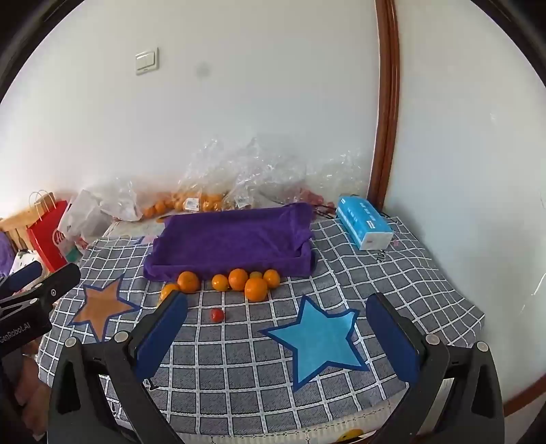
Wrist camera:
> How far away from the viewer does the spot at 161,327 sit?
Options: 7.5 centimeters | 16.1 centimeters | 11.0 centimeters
7.5 centimeters
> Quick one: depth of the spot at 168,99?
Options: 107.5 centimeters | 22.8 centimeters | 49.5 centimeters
49.5 centimeters
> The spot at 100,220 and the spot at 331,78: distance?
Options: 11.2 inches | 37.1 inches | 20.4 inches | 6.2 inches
37.1 inches
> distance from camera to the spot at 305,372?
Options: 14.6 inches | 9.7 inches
9.7 inches
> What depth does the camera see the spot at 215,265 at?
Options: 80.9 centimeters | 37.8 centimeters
37.8 centimeters
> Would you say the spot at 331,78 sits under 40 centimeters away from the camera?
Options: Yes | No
No
